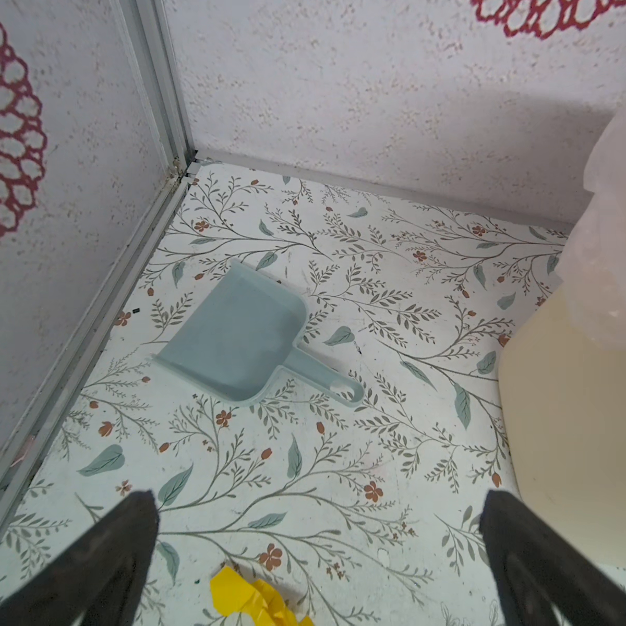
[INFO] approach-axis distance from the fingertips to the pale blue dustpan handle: 8.5 in
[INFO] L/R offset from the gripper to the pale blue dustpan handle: left 0.5 in
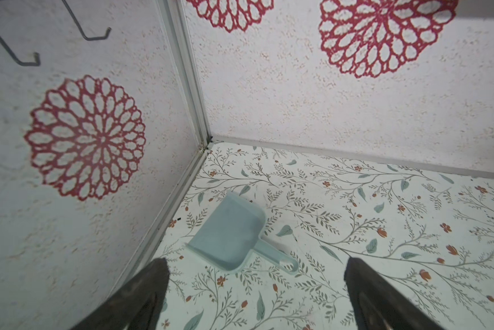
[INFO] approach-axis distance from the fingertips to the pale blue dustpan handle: 6.1 in
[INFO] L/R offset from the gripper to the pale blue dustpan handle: right 0.5 in
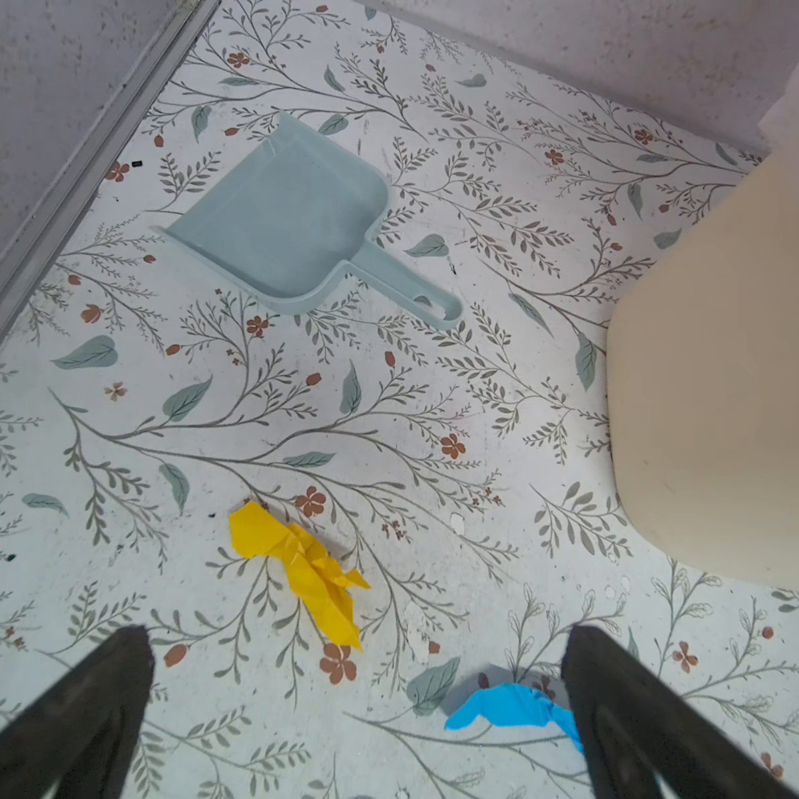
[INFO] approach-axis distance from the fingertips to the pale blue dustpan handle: 9.7 in
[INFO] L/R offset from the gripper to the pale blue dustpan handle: right 0.6 in
